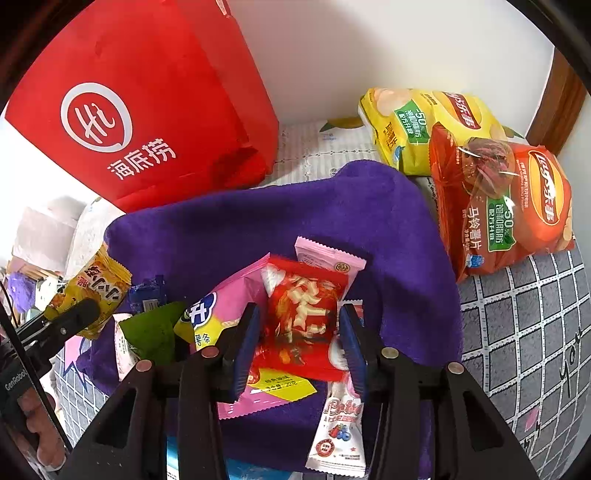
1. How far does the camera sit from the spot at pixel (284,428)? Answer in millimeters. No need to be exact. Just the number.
133
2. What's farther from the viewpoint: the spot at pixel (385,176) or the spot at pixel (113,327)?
spot at pixel (113,327)
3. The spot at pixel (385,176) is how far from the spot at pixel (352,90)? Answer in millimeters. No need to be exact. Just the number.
157
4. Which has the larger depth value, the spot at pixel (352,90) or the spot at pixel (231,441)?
spot at pixel (352,90)
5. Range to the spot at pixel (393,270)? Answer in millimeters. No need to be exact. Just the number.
144
